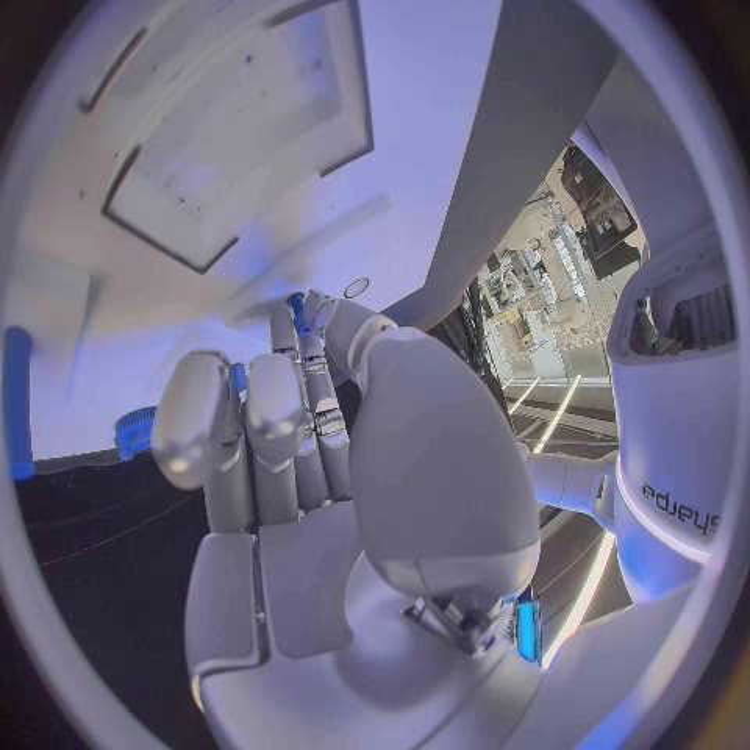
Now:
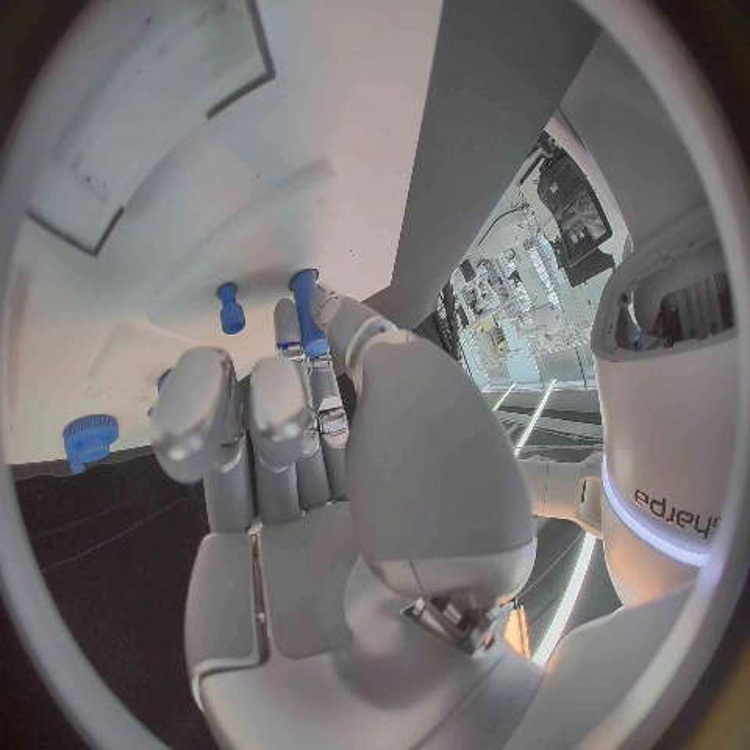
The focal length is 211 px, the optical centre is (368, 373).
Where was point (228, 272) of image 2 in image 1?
[296, 284]
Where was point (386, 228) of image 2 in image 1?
[426, 241]
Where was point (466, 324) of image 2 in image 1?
[490, 315]
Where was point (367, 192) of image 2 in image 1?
[415, 216]
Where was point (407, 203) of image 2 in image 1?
[445, 221]
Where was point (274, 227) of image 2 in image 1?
[340, 248]
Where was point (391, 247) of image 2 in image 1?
[428, 256]
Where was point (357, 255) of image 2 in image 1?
[400, 264]
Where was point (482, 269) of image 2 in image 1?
[506, 259]
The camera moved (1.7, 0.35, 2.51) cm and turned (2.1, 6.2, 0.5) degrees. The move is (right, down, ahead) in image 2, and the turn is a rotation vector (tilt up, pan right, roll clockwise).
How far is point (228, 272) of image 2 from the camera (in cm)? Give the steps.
In image 1: (296, 284)
Lens distortion: too large to triangulate
Depth ≈ 9.1 cm
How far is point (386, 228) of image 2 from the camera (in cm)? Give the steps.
In image 1: (426, 241)
Lens distortion: too large to triangulate
Depth ≈ 14.4 cm
